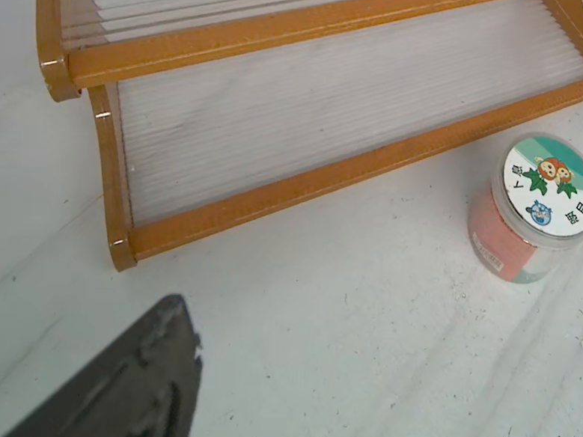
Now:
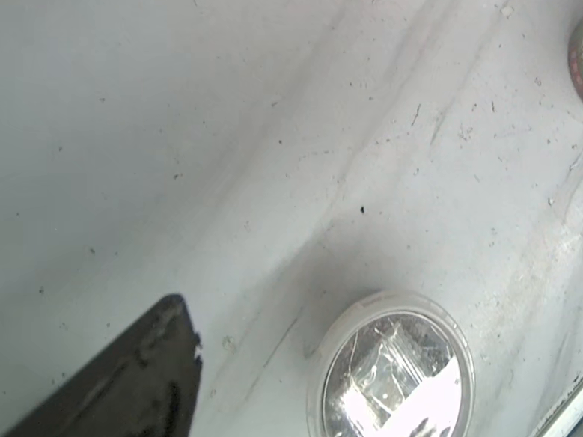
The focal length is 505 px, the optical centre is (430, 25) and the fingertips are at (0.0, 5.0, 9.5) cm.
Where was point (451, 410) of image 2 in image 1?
out of view
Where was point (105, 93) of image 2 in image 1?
[271, 372]
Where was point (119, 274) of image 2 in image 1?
out of view
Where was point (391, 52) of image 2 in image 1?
[488, 370]
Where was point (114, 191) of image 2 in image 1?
out of view
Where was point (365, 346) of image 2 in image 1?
out of view
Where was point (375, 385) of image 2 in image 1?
out of view
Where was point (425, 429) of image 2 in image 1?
out of view
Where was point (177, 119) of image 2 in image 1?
[318, 406]
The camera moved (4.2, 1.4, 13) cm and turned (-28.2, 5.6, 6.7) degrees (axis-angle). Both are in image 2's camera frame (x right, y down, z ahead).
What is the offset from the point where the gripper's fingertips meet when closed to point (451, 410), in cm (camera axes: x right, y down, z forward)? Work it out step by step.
In image 1: out of view, so can't triangulate
Depth by eye ≈ 21.1 cm
Right of the camera ≈ 0.8 cm
Down from the camera ≈ 15.1 cm
From the fingertips = (right, down, depth) − fingertips = (0.8, 15.1, 21.1) − (0.0, 5.0, 9.5) = (0.8, 10.1, 11.6) cm
Between the fingers? no
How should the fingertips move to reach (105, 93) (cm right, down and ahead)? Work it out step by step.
In image 1: (271, 372)
Lens distortion: small
Without the rotation = (271, 372) rotated by (28.2, -5.6, -6.7) degrees = (271, 101)
Shift in x = 271 − 105 = 166 px
Pixels from centre = 271 − 430 = -159 px
Depth = (focal length × move right − pixels from centre × move ahead) ÷ shift = (505 × 4.2 − (-159) × 13) ÷ 166 = (2121 − (-2067)) ÷ 166 = 4188 ÷ 166 = 25.2 cm
Right of the camera ≈ -16.3 cm
Down from the camera ≈ 3.2 cm
From the fingertips = (right, down, depth) − fingertips = (-16.3, 3.2, 25.2) − (0.0, 5.0, 9.5) = (-16.3, -1.8, 15.7) cm
Between the fingers? no
